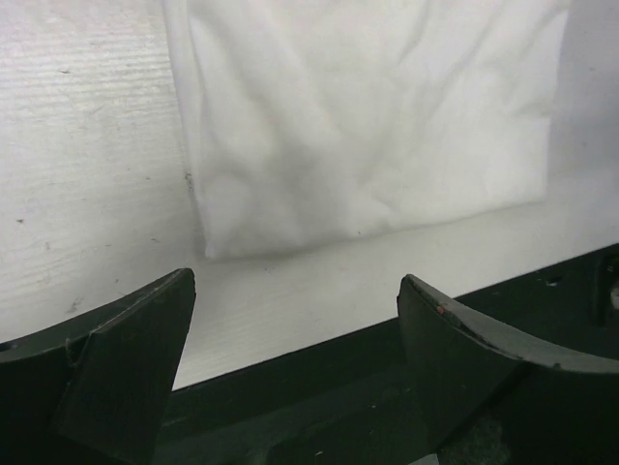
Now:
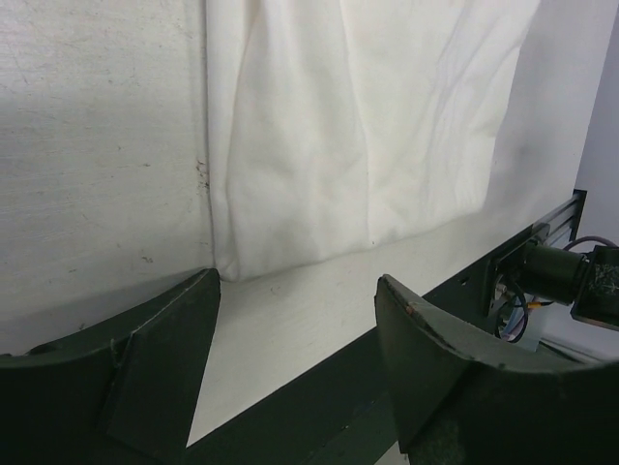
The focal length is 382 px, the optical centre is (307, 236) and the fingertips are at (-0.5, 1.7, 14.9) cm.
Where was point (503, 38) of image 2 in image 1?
[530, 9]
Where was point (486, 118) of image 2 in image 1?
[530, 97]
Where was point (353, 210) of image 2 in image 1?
[326, 204]
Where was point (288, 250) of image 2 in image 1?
[267, 238]
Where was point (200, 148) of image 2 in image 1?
[187, 163]
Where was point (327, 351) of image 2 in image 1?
[337, 330]
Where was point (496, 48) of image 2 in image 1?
[523, 21]
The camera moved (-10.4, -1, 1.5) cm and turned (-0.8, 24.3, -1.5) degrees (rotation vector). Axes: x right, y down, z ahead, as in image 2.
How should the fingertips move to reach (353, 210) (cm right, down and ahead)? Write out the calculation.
Same point in image 1: (326, 204)
Lens distortion: small
Corrected for the turn = (326, 204) rotated by (0.8, -24.3, 1.5) degrees = (158, 194)
Parallax in x = 158 - 353 = -195 px
Pixels from centre = 158 - 307 = -149 px
Depth = (focal length * move right - pixels from centre * move ahead) / parallax = (382 * (-10.4) - (-149) * 1.5) / (-195) = (-3972.8 - (-223.5)) / (-195) = -3749.3 / (-195) = 19.2 cm
Right of the camera = (x - centre x) * depth / focal length = (353 - 307) * 19.2 / 382 = 2.3 cm
Down from the camera = (y - centre y) * depth / focal length = (210 - 236) * 19.2 / 382 = -1.3 cm
Offset = (right, down, depth) - fingertips = (2.3, -1.3, 19.2) - (-0.5, 1.7, 14.9) = (2.8, -3.0, 4.3) cm
Between the fingers? no
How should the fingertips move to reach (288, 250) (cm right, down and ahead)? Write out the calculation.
Same point in image 1: (267, 238)
Lens distortion: small
Corrected for the turn = (267, 238) rotated by (0.8, -24.3, 1.5) degrees = (84, 229)
Parallax in x = 84 - 288 = -204 px
Pixels from centre = 84 - 307 = -223 px
Depth = (focal length * move right - pixels from centre * move ahead) / parallax = (382 * (-10.4) - (-223) * 1.5) / (-204) = (-3972.8 - (-334.5)) / (-204) = -3638.3 / (-204) = 17.8 cm
Right of the camera = (x - centre x) * depth / focal length = (288 - 307) * 17.8 / 382 = -0.9 cm
Down from the camera = (y - centre y) * depth / focal length = (250 - 236) * 17.8 / 382 = 0.7 cm
Offset = (right, down, depth) - fingertips = (-0.9, 0.7, 17.8) - (-0.5, 1.7, 14.9) = (-0.4, -1.0, 2.9) cm
Between the fingers? no
